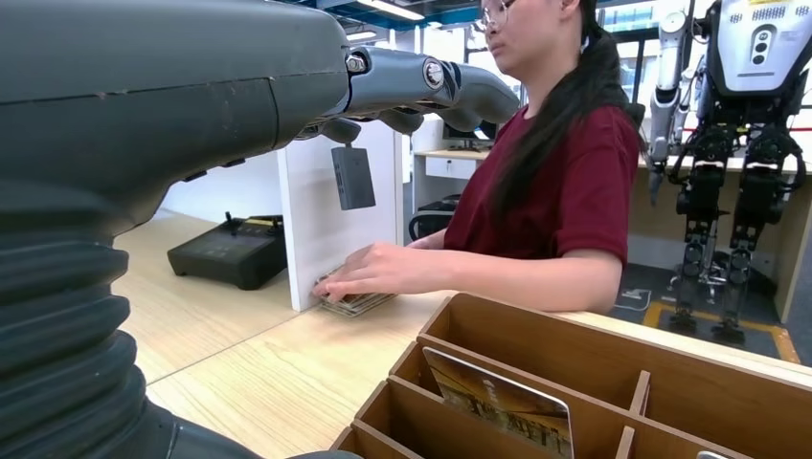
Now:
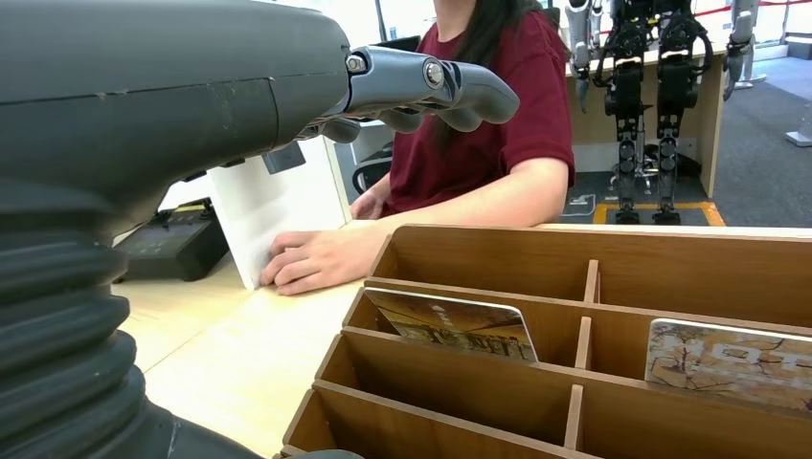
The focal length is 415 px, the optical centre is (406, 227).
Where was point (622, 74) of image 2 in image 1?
[701, 175]
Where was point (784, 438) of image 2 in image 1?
out of view
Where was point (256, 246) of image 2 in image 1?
[313, 271]
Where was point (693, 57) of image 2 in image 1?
[783, 173]
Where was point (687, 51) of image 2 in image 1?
[777, 165]
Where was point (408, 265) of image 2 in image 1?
[460, 330]
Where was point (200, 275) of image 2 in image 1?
[254, 286]
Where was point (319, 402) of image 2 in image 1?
[354, 441]
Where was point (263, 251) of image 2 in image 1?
[319, 277]
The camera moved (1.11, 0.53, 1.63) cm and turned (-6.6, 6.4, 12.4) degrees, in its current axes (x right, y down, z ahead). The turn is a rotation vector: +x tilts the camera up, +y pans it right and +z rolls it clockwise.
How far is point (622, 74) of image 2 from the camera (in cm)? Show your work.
In image 1: (701, 175)
Lens distortion: small
Corrected for the turn = (701, 175) rotated by (6.6, -6.4, -12.4) degrees = (622, 76)
Shift in y = 76 - 74 = 2 px, too small to triangulate
Depth ≈ 177.9 cm
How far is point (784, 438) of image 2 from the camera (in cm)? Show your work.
In image 1: out of view, so can't triangulate
Depth ≈ 10.9 cm
